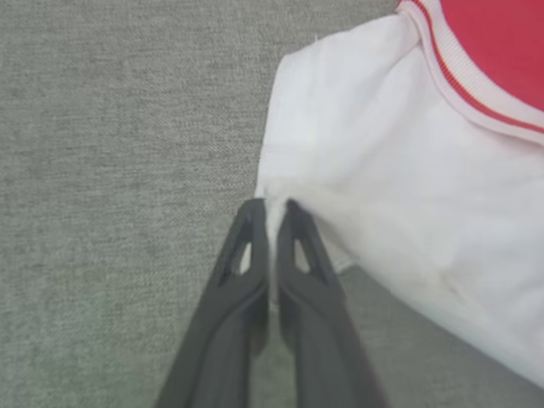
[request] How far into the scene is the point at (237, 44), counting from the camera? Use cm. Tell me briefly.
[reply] Roughly 16.5 centimetres.
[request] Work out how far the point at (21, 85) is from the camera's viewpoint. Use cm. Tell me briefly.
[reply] Maybe 15.6 centimetres.
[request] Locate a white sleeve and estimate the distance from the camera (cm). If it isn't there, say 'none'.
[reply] (394, 163), 13.8 centimetres
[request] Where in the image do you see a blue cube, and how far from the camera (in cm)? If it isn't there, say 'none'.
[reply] none
